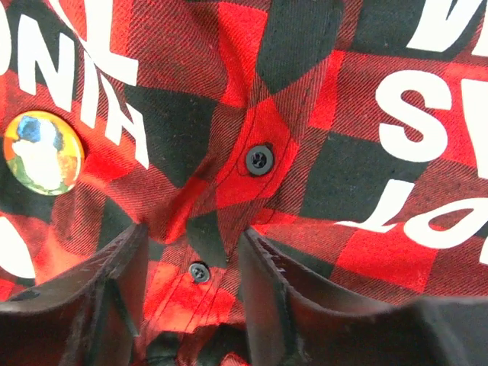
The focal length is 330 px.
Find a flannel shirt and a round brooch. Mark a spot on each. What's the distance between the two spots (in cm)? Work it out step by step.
Flannel shirt: at (181, 130), depth ≈ 13.4 cm
Round brooch: at (43, 152), depth ≈ 16.3 cm
Offset in the image plane ≈ 7.1 cm
Depth offset = 16.3 - 13.4 = 2.9 cm
Distance = √(offset in the image plane² + depth offset²) = √(7.1² + 2.9²) = 7.7 cm
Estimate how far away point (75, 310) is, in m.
0.062
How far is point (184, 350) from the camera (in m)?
0.192
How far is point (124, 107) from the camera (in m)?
0.135
